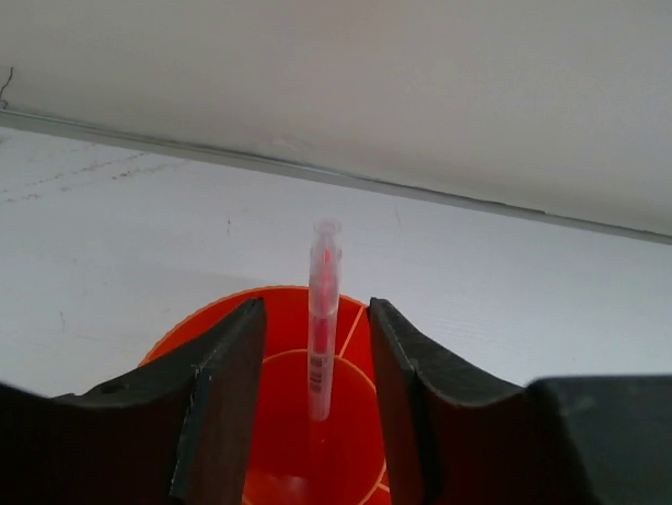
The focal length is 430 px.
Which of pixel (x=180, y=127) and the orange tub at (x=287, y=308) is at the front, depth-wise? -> the orange tub at (x=287, y=308)
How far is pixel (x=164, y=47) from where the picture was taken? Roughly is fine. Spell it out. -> thirty-three centimetres
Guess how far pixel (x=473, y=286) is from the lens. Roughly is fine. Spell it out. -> thirty-six centimetres
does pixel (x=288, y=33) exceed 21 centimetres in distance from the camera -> yep
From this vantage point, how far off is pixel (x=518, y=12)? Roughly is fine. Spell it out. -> thirty centimetres
